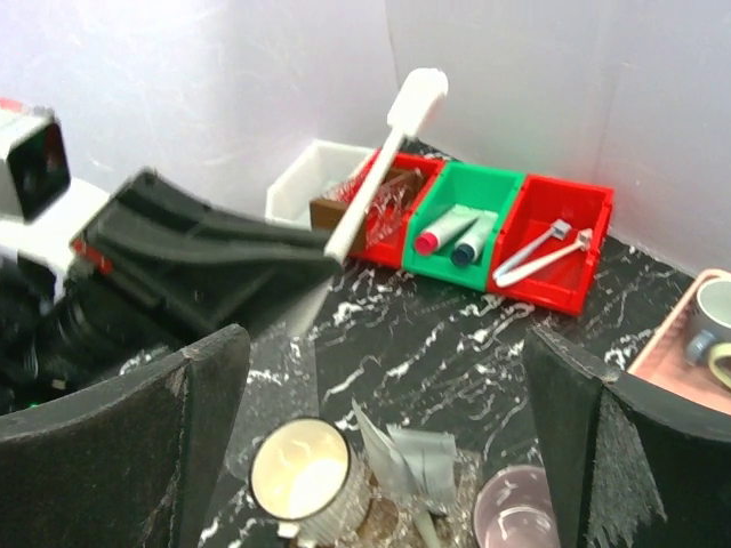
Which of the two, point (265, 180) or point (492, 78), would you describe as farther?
point (265, 180)

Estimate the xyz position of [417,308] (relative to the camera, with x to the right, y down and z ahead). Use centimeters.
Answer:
(7.1, 4.7, 66.4)

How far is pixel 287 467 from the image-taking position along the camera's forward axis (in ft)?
1.406

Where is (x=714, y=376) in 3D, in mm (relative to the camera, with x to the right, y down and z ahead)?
(385, 113, 509)

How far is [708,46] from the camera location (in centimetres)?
47.0

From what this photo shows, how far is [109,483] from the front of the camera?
0.272 feet

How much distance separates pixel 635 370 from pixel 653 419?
0.443 m

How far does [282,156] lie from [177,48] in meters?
0.225

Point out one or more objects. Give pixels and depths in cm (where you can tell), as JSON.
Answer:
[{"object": "purple mug", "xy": [513, 508], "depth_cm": 42.5}, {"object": "slender white toothbrush", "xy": [387, 160]}, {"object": "cream mug", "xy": [303, 480], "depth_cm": 41.8}]

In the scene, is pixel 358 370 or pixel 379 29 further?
pixel 379 29

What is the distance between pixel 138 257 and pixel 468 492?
0.301 meters

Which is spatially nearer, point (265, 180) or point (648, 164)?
point (648, 164)

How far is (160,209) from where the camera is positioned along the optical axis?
0.275 metres

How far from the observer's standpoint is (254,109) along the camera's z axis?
2.474 feet

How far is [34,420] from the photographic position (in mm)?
82

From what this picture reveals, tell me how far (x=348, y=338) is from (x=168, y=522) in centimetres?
55.4

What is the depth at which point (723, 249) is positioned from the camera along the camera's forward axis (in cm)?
56.8

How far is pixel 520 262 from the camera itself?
2.049ft
